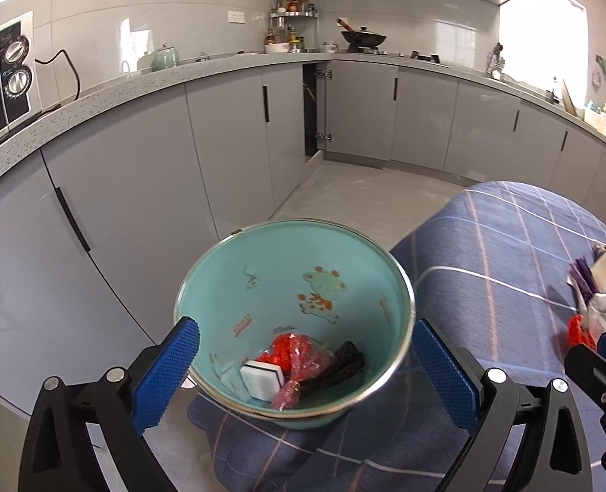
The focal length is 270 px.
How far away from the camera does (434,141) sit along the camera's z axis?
4.861 ft

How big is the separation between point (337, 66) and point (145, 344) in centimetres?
173.1

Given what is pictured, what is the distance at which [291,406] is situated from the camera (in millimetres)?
309

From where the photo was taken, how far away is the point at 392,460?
13.9 cm

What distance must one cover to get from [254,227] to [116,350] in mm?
542

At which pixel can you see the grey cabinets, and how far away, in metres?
(227, 144), 0.781 metres

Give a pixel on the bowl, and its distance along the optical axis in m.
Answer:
(236, 264), 0.313 m

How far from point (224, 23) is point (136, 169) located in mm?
1376

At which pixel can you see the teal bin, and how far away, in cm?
(294, 308), 40.0 cm

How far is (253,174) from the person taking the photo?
98.7 cm

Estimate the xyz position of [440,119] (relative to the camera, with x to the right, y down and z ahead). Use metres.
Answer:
(0.859, -0.791, 1.370)

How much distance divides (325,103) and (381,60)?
1.571ft

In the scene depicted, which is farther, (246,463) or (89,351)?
(89,351)

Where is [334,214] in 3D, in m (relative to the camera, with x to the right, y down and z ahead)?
(0.162, -0.160, 1.357)

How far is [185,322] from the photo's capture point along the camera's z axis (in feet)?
0.322

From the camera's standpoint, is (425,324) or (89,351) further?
(89,351)

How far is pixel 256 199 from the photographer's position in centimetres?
106.9

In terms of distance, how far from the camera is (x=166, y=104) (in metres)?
0.502

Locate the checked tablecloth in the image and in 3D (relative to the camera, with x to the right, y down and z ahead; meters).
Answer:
(499, 256), at (0.214, 0.011, 0.234)

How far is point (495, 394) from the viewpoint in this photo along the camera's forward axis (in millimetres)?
53

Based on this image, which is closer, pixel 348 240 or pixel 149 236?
pixel 348 240
